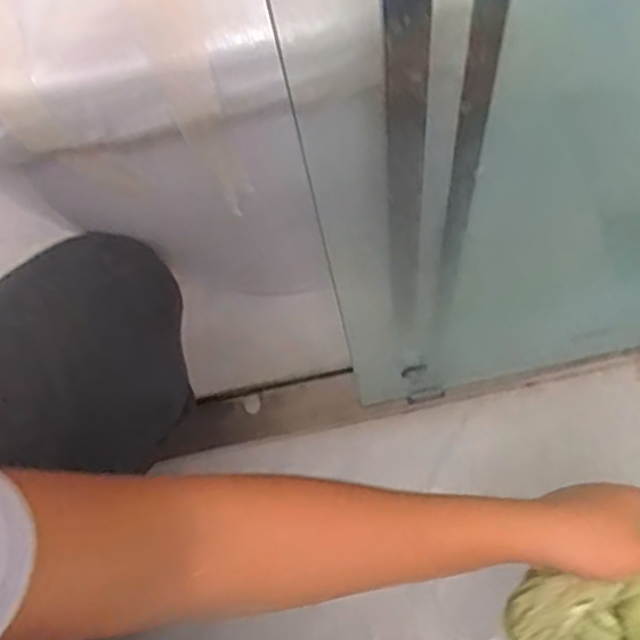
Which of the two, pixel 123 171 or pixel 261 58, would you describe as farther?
pixel 123 171

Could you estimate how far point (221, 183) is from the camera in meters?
0.463

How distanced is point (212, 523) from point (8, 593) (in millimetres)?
110

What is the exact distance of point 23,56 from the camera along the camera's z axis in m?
0.351

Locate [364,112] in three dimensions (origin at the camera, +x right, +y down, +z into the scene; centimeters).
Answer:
(2.5, -11.2, 39.9)

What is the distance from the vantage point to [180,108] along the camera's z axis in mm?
368

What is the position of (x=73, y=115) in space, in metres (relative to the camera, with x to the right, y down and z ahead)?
(-0.117, -0.097, 0.363)

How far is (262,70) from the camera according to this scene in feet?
1.178

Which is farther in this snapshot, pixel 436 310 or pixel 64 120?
pixel 436 310

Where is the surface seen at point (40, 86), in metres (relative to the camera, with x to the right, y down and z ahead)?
(-0.129, -0.108, 0.354)

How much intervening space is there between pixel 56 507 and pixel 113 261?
0.234 m

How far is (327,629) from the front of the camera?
0.697 meters

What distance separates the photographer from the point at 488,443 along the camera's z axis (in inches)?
29.66

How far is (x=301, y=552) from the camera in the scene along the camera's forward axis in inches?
14.26

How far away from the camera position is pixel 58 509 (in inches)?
12.03

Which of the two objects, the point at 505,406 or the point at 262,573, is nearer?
the point at 262,573

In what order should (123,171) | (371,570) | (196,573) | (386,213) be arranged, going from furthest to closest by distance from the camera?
(386,213), (123,171), (371,570), (196,573)

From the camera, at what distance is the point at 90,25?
35.2cm

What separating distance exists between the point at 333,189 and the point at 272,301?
321 mm

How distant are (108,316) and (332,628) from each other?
0.403 m

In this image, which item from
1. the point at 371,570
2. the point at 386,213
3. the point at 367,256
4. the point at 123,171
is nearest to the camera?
the point at 371,570

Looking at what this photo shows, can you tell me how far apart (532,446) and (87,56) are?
58.1 cm

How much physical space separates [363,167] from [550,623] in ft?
1.001
